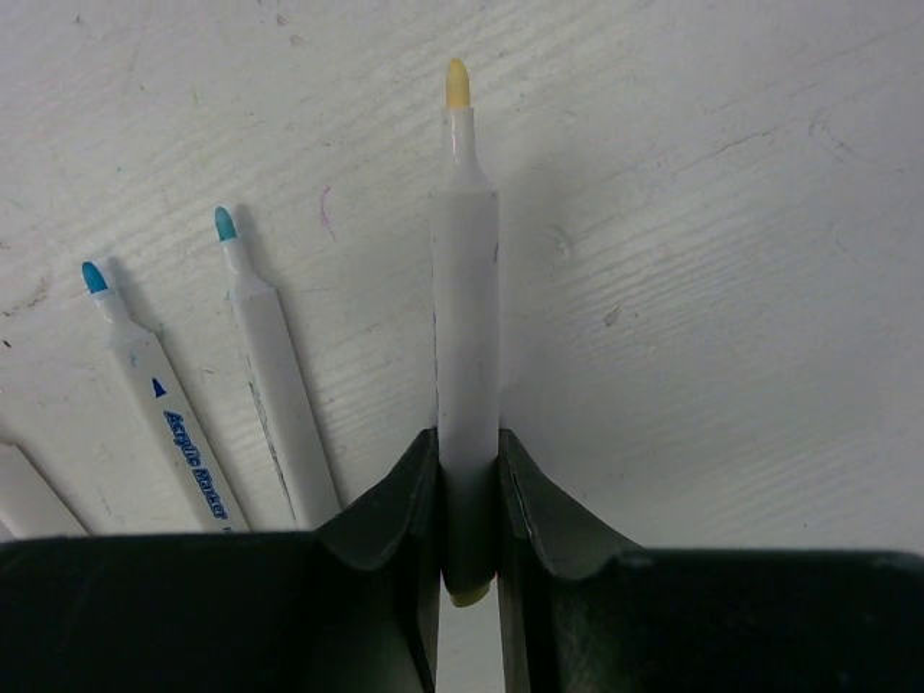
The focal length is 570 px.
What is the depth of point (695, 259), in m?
0.136
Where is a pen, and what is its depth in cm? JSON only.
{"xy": [464, 201], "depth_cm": 9.7}
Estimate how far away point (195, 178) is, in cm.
13.3
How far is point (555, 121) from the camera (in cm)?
12.8
